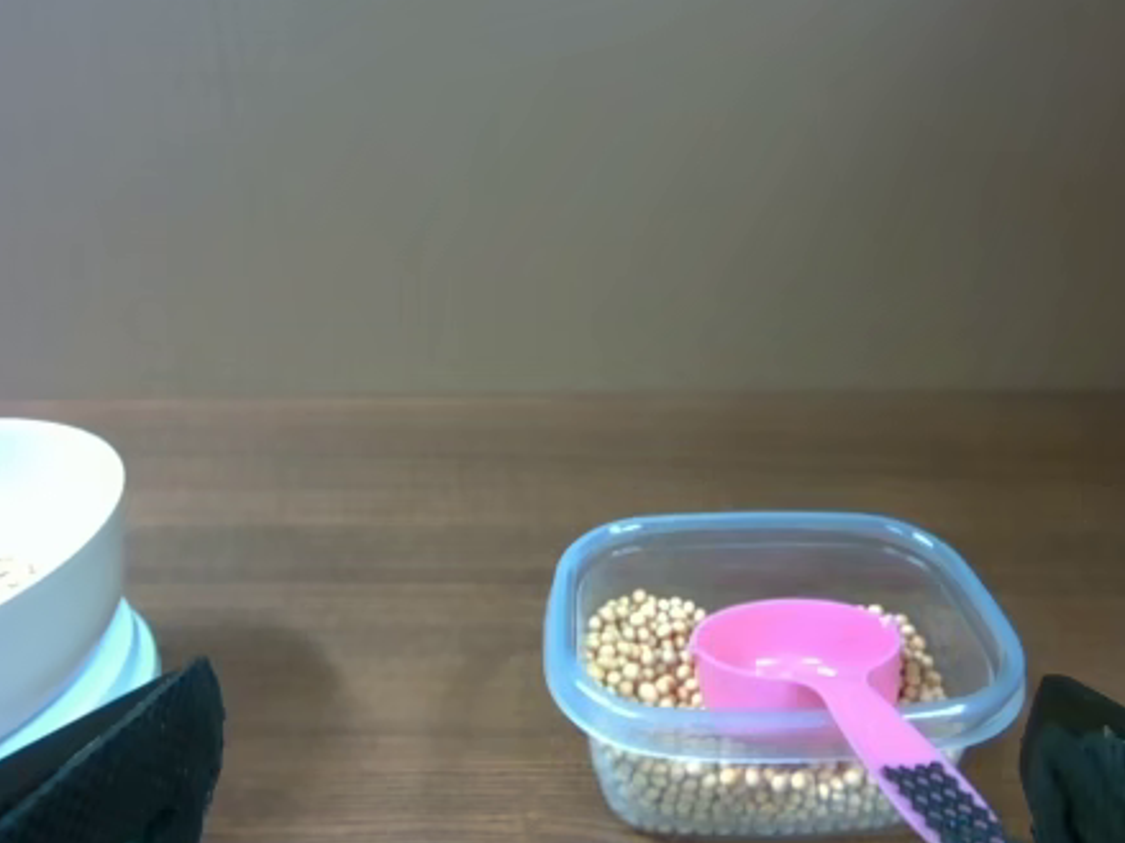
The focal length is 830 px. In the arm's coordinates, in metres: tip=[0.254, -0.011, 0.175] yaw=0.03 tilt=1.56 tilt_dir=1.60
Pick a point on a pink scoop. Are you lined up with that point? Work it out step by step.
Pink scoop: pixel (790, 652)
Spot straight below the gripper: below the image
Gap right in the image ≈ 0.066 m
Gap up in the image ≈ 0.184 m
Image right, in the arm's axes = (cos(yaw), sin(yaw)) = (cos(0.03), sin(0.03)) = (1.000, 0.030)
Image up, in the arm's axes = (-sin(yaw), cos(yaw)) = (-0.030, 1.000)
Move = gap right * image right + gap up * image up = 0.066 * (1.000, 0.030) + 0.184 * (-0.030, 1.000) = (0.060, 0.186) m
Target = tip + move = (0.254, -0.011) + (0.060, 0.186) = (0.314, 0.175) m
Distance to move = sqrt(0.060^2 + 0.186^2) = 0.195 m
Lined up (within 0.02 m)? 0.195 >= 0.02, so no
